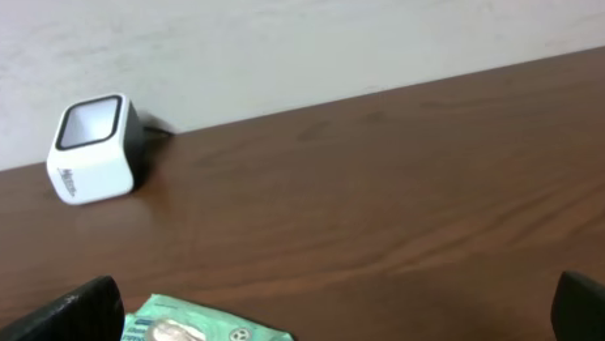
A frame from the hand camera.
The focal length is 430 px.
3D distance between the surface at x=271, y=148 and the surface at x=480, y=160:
240 millimetres
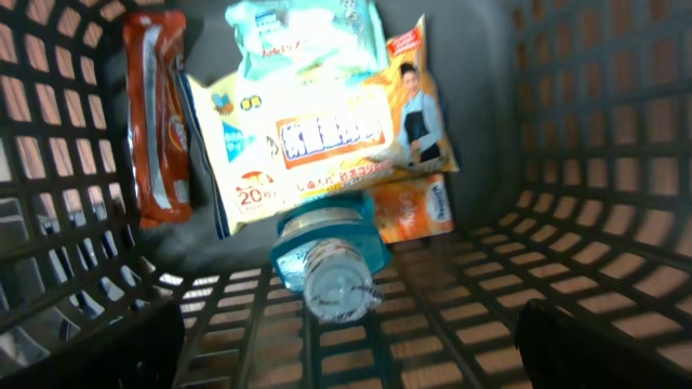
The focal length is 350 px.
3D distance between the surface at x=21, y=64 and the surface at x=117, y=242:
134 millimetres
